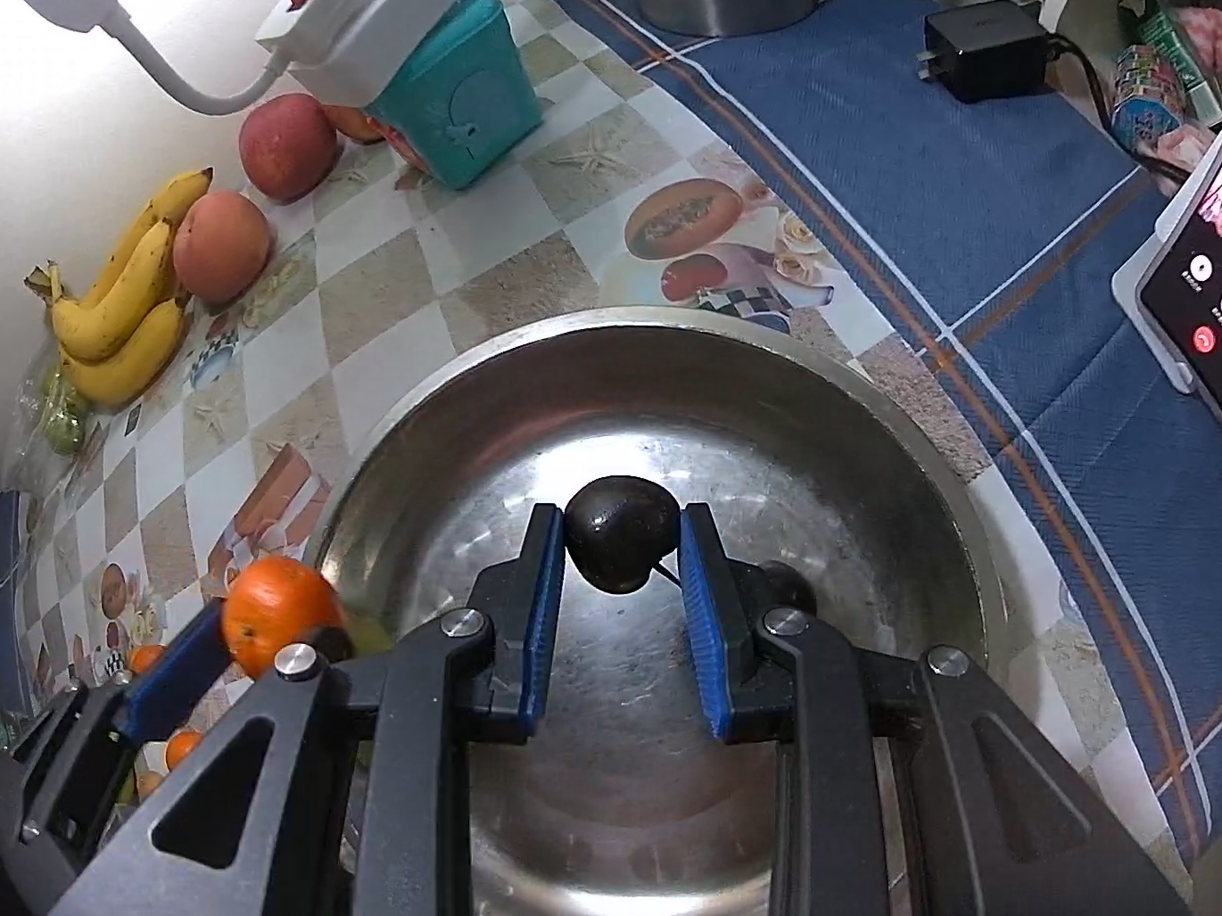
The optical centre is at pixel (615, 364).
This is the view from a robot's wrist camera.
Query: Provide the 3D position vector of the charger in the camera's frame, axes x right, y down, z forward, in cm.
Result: [18.9, -16.5, 19.1]
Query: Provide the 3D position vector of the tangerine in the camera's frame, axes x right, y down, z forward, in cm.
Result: [-8.9, 6.0, 11.4]
